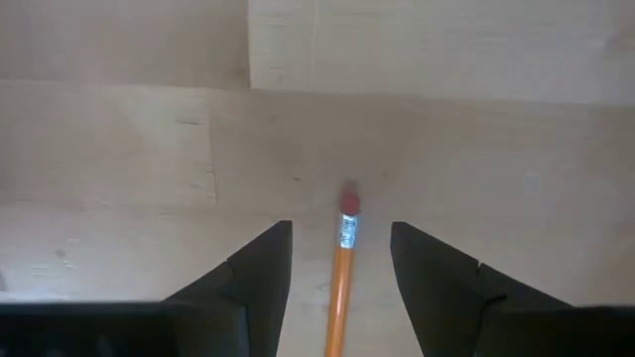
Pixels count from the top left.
depth of the pencil seen at <341, 283>
Use inches. Reply in plain English. -> The image puts the pencil seen at <341, 283> at a depth of 4.9 inches.
Find the distance between pixel <295, 229> and the camera. Use inches. Reply in plain English. -> The depth at pixel <295, 229> is 4.7 inches.
So how far away from us is pixel <202, 202> in this picture, in inches? Reply in plain English. -> Measured from the camera, pixel <202, 202> is 4.7 inches away.
Along the camera's optical axis, how much farther is pixel <413, 204> than pixel <429, 277>, in inches? Reply in plain English. -> The front-to-back separation from pixel <429, 277> back to pixel <413, 204> is 1.1 inches.
Estimate how far pixel <522, 144> lies from pixel <501, 160> in the physical scene. Use inches. Reply in plain English. -> A straight line from pixel <501, 160> to pixel <522, 144> would be 0.3 inches long.
